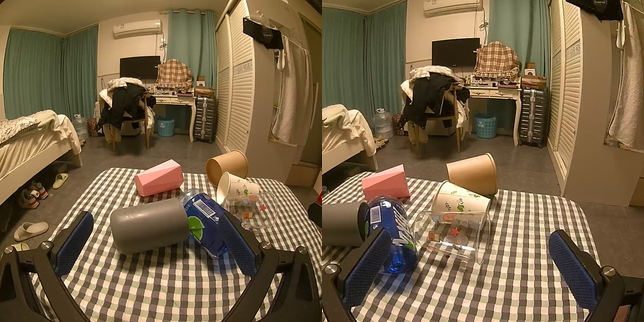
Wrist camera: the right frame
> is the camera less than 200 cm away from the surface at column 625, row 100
Yes.
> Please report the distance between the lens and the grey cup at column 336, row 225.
Roughly 20.1 cm from the viewpoint.
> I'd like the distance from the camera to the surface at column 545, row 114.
Around 213.3 cm.
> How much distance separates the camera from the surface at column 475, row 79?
It's about 231.5 cm away.
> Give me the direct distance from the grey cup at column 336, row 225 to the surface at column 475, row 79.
Just about 241.3 cm.
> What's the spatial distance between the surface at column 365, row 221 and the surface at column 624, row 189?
They're about 150.8 cm apart.
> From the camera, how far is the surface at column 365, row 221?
It's 21.9 cm away.
